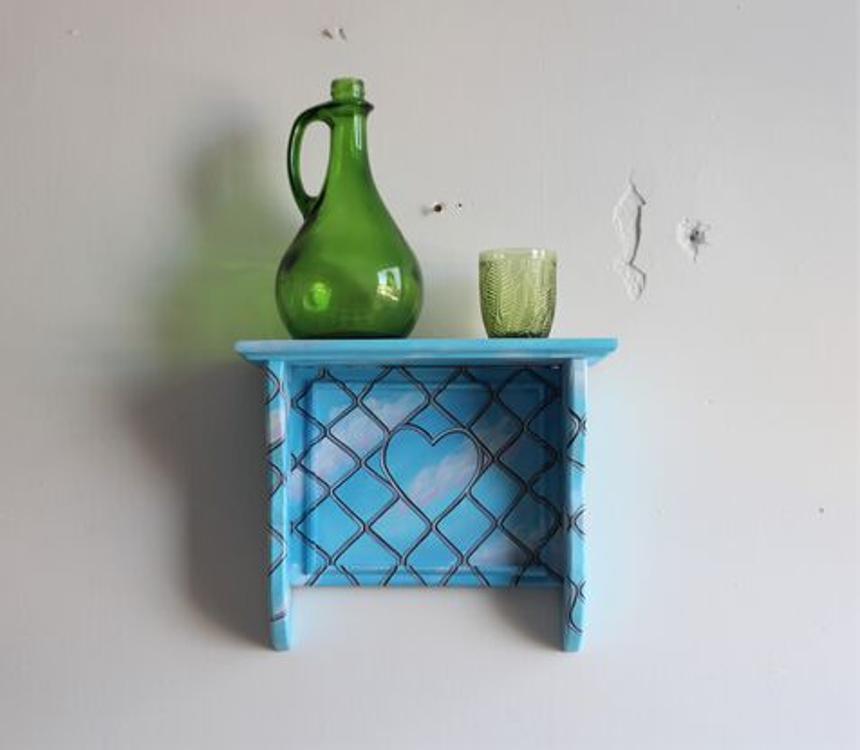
Operator: Distance of the textured drinking glass from camera < 9 ft?
Robot: Yep
Operator: Distance of the blue painted wooden shelf from camera < 8 ft?
Robot: Yep
Operator: Distance of the spot at pixel column 618, row 322 from camera < 2 ft?
Robot: Nope
Operator: Distance of the green glass jug from camera < 2 ft?
Robot: Nope
